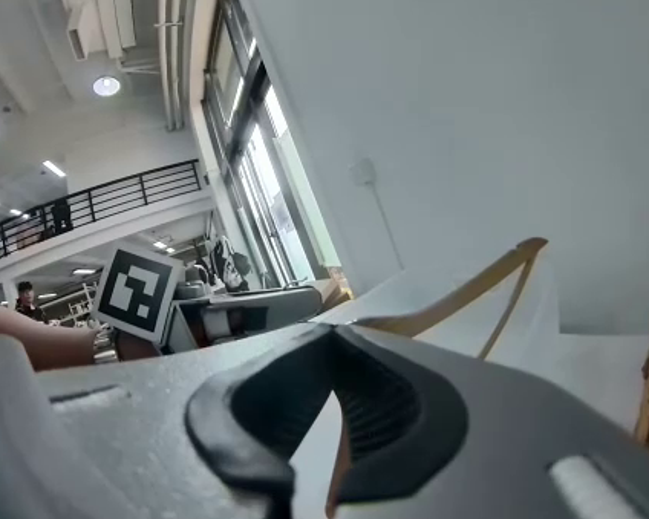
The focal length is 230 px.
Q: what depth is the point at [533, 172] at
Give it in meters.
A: Approximately 0.376m.
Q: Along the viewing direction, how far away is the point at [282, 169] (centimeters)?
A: Approximately 202.8cm.
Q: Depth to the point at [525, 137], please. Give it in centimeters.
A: Approximately 35.3cm.
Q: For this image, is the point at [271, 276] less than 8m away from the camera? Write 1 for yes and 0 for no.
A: 1
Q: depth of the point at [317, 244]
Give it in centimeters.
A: Approximately 213.2cm.
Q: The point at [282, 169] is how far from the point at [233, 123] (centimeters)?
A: Approximately 120.6cm.
